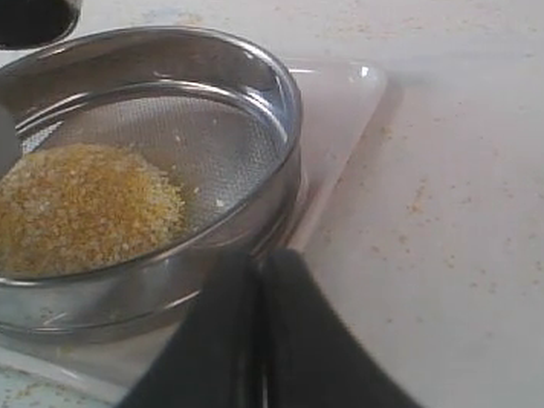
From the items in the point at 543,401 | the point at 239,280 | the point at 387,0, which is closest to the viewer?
the point at 239,280

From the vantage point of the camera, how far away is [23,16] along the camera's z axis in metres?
0.29

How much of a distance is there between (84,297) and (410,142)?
0.651 ft

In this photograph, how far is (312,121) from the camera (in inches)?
17.52

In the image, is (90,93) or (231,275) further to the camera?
(90,93)

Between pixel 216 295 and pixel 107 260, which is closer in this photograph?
pixel 216 295

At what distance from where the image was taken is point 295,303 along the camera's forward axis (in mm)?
98

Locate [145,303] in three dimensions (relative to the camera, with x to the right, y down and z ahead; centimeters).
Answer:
(-5.4, 4.2, 32.6)

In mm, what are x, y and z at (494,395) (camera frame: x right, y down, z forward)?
(83, 70, 297)

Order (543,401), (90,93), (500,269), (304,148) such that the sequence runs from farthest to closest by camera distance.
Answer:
(90,93)
(304,148)
(500,269)
(543,401)

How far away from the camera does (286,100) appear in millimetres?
385

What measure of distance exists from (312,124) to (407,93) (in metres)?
0.06

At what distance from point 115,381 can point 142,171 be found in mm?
126

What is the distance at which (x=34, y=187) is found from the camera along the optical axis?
38.3cm

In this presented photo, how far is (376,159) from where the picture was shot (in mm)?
410

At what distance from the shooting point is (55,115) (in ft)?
1.53

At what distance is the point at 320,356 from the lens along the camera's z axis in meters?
0.09

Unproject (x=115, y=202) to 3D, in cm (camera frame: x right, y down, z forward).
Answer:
(-8.0, -0.1, 38.3)

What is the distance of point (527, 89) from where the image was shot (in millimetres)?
436

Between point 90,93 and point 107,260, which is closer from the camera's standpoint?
point 107,260

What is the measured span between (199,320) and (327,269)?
26.4 cm

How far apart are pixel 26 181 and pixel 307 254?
148 mm

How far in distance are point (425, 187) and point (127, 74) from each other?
0.654 feet
